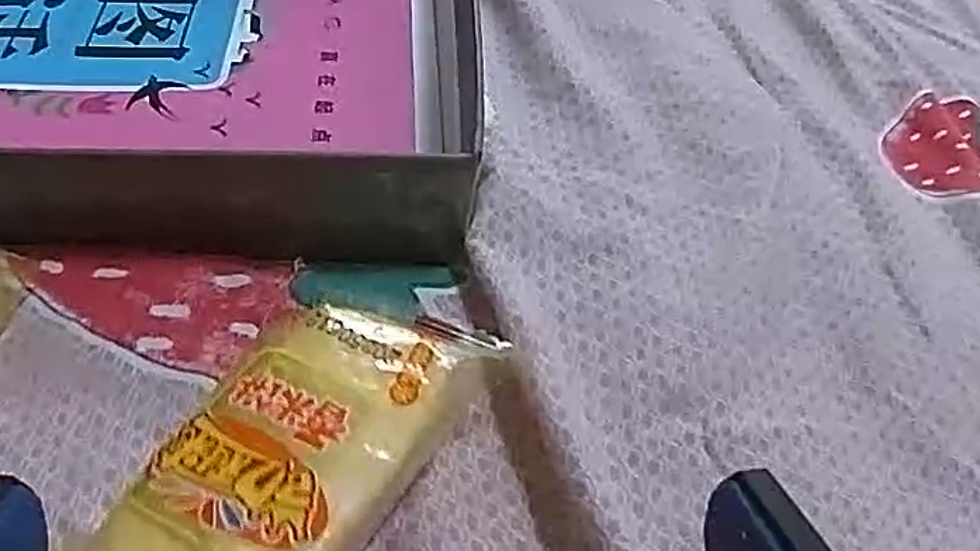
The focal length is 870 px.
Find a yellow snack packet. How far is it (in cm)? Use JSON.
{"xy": [252, 509], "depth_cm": 13.7}
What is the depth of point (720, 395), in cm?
18.6
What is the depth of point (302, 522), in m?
0.14
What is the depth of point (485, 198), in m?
0.23
